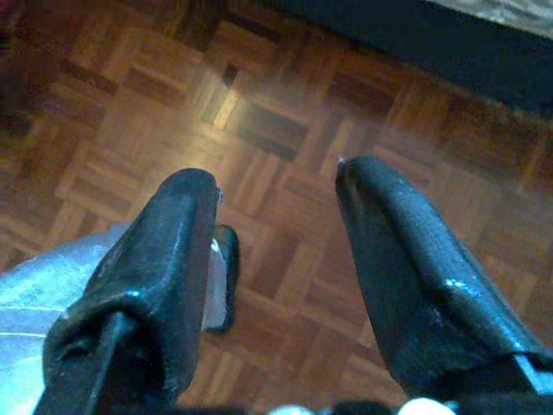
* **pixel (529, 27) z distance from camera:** 47.6 cm
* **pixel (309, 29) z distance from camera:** 69.2 cm
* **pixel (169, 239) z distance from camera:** 6.2 cm
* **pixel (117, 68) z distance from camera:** 69.2 cm
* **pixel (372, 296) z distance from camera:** 7.7 cm
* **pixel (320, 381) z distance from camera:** 67.3 cm
